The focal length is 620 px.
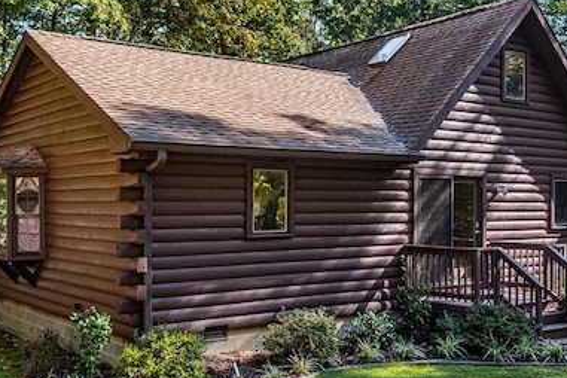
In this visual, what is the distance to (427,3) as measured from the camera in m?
27.5

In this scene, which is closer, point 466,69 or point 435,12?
point 466,69

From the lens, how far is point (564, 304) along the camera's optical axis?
1015 centimetres

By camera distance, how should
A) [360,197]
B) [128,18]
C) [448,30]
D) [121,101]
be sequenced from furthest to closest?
[128,18] > [448,30] > [360,197] > [121,101]

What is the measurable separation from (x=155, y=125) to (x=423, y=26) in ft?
29.4

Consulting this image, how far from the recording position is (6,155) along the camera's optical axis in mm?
11145

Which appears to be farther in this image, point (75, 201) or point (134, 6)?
point (134, 6)

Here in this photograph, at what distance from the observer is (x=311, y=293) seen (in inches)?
381

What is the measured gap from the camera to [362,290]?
10196 mm

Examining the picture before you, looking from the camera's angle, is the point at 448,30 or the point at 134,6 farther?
the point at 134,6

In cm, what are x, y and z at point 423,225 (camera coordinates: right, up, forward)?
(254, -66, 1110)

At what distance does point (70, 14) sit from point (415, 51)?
44.9ft

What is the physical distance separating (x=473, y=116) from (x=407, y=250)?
321 centimetres

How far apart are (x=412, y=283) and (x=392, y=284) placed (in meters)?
0.36

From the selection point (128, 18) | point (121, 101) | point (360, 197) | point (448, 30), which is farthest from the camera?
point (128, 18)

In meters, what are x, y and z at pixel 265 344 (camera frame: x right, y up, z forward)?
(-0.24, -2.18, 8.69)

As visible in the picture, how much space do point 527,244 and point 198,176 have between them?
631 cm

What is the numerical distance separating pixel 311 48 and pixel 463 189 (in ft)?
73.6

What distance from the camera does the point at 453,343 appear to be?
351 inches

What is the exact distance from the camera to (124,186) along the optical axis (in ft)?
27.8

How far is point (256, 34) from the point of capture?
2514 centimetres

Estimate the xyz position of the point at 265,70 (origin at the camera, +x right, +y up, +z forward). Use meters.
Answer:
(-0.35, 2.42, 12.74)

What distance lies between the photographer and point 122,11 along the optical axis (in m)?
23.2
